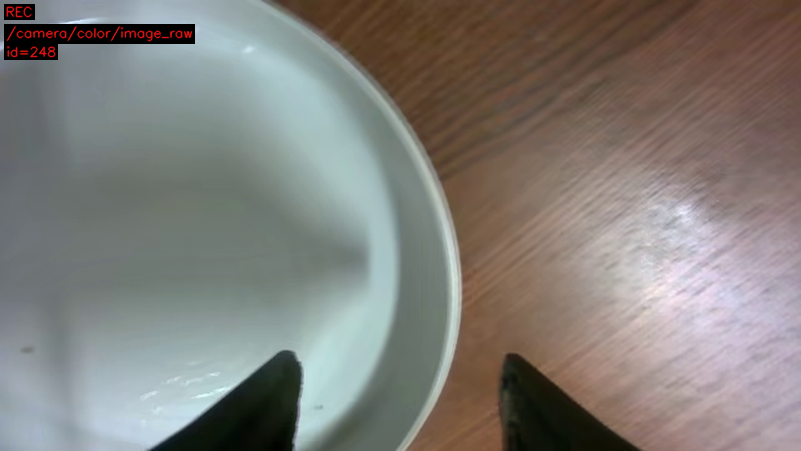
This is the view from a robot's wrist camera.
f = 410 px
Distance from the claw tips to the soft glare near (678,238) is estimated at 4.5 inches.
